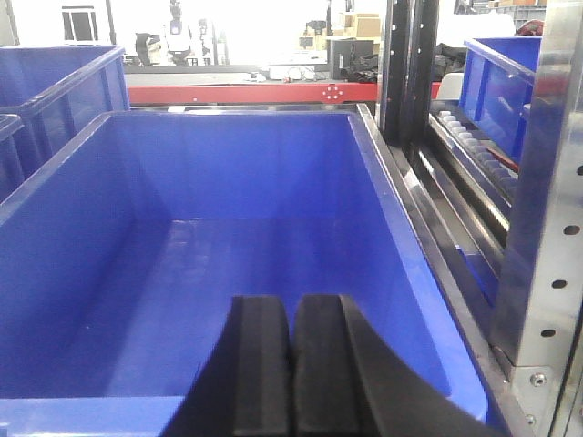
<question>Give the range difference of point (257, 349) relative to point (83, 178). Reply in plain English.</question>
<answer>Estimated -42.8 cm.</answer>
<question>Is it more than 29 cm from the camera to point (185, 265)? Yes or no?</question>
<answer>Yes.</answer>
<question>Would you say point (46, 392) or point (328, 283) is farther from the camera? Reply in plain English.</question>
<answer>Point (328, 283).</answer>
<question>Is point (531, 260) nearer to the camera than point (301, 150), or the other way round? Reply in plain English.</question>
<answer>That would be point (531, 260).</answer>
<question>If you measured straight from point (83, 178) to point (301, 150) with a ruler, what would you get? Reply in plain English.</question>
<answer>Looks like 28.3 cm.</answer>
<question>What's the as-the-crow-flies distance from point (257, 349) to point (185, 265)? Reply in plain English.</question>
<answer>Best guess: 52.1 cm.</answer>
